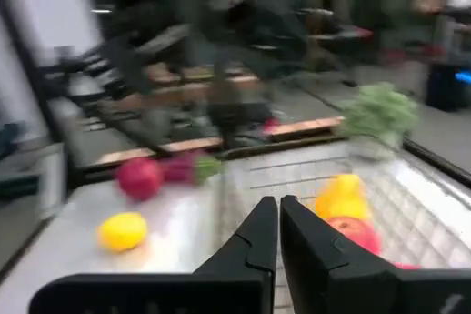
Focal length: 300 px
What's the red toy fruit at (139,174)'s width?
Options: 3.3 inches | 6.1 inches
3.3 inches
What is the depth value of the red toy fruit at (139,174)?
Options: 13.2 inches | 21.0 inches | 52.9 inches | 33.3 inches
21.0 inches
